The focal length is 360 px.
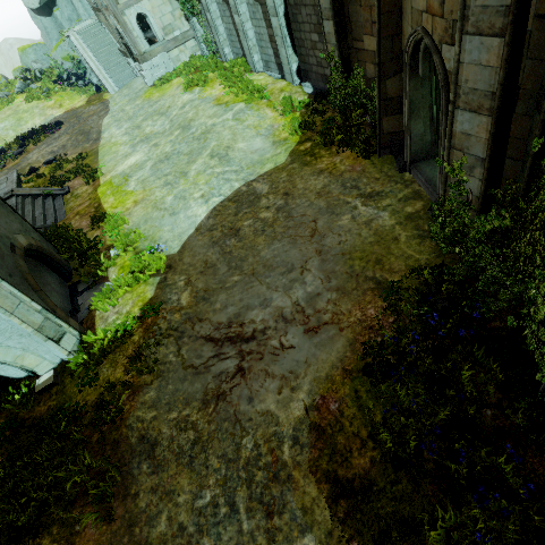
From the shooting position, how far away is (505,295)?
6.67 meters

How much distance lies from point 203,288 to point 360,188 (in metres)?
5.38

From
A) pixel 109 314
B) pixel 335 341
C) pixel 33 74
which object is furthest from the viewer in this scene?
pixel 33 74

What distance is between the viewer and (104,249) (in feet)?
40.7

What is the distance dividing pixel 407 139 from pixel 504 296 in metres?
4.99

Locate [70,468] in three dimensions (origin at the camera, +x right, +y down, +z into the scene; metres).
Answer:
(-3.81, 3.67, 7.36)

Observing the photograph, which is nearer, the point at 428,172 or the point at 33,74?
the point at 428,172

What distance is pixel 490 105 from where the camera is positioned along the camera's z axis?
5.52 metres

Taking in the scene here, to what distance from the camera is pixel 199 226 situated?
38.2ft

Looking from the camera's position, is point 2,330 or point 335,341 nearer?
point 335,341

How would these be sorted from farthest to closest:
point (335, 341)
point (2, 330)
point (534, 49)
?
point (2, 330)
point (335, 341)
point (534, 49)

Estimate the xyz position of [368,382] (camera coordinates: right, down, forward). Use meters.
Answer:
(1.81, 2.02, 6.95)

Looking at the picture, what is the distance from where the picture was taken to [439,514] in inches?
213

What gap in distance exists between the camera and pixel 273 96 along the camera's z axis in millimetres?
15650

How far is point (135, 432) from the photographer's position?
7719 millimetres

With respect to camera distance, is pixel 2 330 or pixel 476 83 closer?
pixel 476 83

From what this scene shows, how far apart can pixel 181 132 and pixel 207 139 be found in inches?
88.8

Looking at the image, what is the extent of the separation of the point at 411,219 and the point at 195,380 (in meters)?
6.52

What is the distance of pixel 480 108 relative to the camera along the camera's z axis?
5.67 m

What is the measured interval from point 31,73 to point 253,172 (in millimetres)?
35955

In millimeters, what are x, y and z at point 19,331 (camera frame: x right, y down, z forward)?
(-5717, 1292, 8545)

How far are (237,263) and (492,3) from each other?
7669 mm

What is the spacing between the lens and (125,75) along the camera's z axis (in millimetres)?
26289
